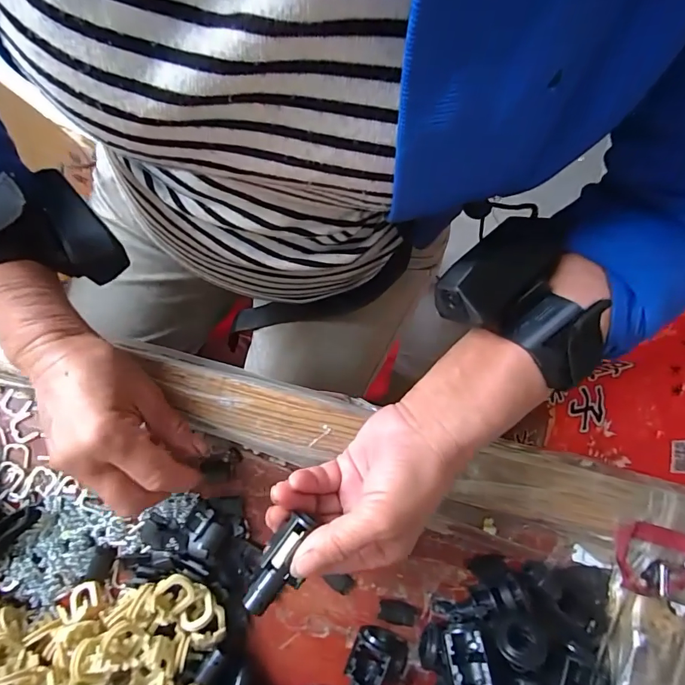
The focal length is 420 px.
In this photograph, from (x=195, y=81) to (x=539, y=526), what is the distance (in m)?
0.299

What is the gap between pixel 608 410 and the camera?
632 millimetres

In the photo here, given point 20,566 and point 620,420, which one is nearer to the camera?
point 20,566

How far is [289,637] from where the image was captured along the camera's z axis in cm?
26.1

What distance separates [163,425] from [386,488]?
13.9 centimetres

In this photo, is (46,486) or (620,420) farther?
(620,420)

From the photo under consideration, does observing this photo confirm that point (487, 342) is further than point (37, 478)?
No

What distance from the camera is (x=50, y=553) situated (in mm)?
268

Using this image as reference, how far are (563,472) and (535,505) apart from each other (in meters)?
0.028

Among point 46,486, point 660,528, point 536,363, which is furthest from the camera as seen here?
point 46,486

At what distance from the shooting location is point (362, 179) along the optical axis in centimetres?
18.6

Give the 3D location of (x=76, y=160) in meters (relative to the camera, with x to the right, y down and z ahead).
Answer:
(-0.324, -0.216, 0.526)

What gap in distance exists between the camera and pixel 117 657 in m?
0.232

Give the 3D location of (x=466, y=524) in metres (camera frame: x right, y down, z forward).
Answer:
(0.084, 0.126, 0.274)

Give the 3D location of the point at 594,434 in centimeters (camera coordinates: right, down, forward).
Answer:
(38.6, 14.5, 63.9)

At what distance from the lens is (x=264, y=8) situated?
0.136 metres

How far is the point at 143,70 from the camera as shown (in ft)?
0.511

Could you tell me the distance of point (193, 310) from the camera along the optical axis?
0.465 metres

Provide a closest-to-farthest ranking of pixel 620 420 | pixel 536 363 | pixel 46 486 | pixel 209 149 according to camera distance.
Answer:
pixel 209 149, pixel 536 363, pixel 46 486, pixel 620 420

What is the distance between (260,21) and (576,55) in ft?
0.321

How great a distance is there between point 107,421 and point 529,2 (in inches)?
9.21

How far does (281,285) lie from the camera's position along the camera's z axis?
0.351 metres

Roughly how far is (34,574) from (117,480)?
137 mm
